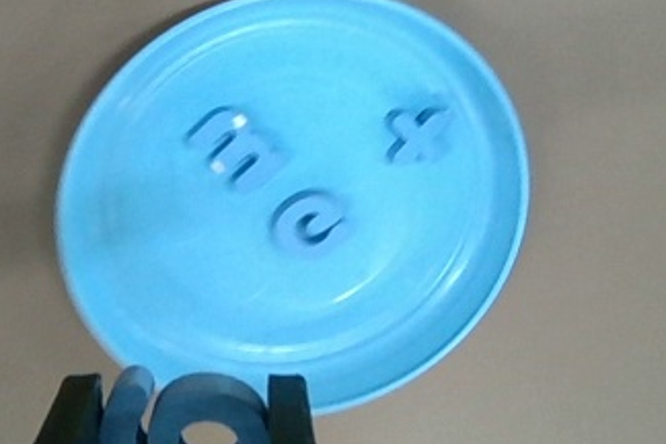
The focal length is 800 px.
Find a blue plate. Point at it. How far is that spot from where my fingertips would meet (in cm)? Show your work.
Where the fingertips would meet: at (182, 418), depth ≈ 16.4 cm
Blue plate: at (292, 198), depth ≈ 34.9 cm
Ahead = object depth - fingertip depth = 34.9 - 16.4 = 18.5 cm
Right of the fingertips ≈ 3.6 cm
Down from the fingertips ≈ -2.9 cm
Total distance = √(ahead² + right² + down²) = √(18.5² + 3.6² + (-2.9)²) = 19.1 cm
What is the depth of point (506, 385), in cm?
40.3
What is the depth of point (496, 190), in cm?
34.6
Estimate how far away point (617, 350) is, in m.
0.404
